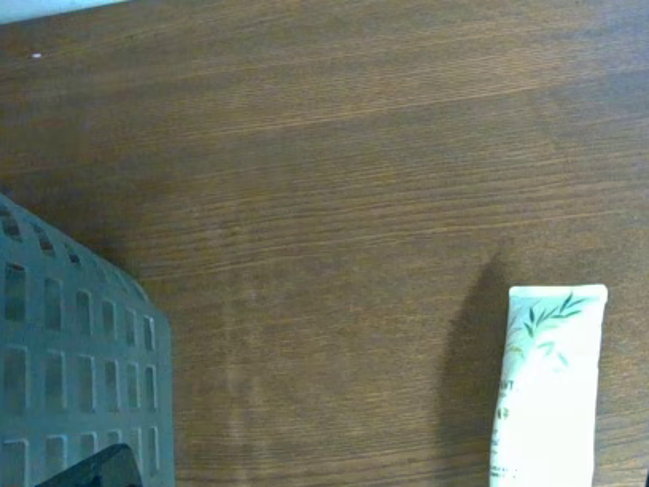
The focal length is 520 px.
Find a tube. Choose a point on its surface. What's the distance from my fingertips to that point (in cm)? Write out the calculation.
Where the fingertips would meet: at (393, 471), depth ≈ 9.5 cm
Tube: at (543, 430), depth ≈ 29.7 cm
Ahead = object depth - fingertip depth = 29.7 - 9.5 = 20.2 cm
Right of the fingertips ≈ 8.4 cm
Down from the fingertips ≈ 4.8 cm
Straight-line distance = sqrt(ahead^2 + right^2 + down^2) = sqrt(20.2^2 + 8.4^2 + 4.8^2) = 22.4 cm
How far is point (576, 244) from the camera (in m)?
0.361
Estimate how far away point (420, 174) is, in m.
0.386
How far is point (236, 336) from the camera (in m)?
0.374
